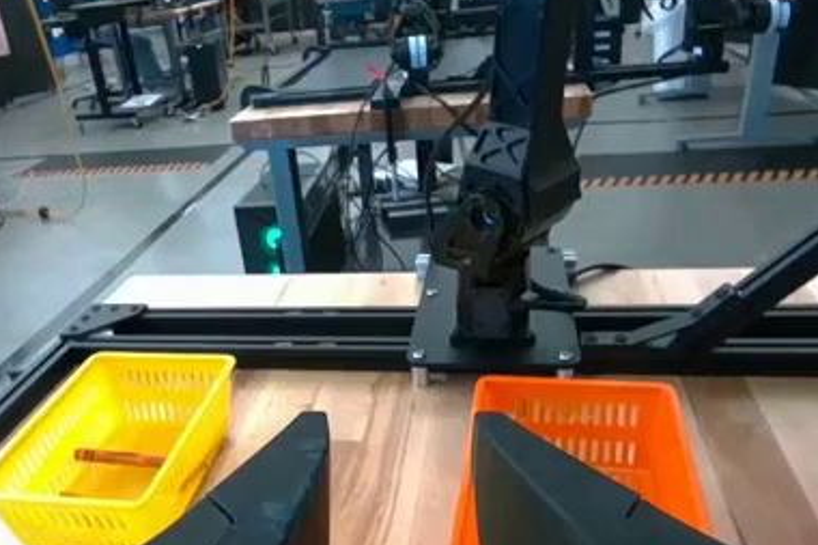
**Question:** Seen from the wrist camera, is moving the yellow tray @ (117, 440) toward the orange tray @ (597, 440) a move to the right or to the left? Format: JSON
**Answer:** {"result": "right"}

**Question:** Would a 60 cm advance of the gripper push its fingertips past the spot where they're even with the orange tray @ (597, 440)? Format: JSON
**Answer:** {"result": true}

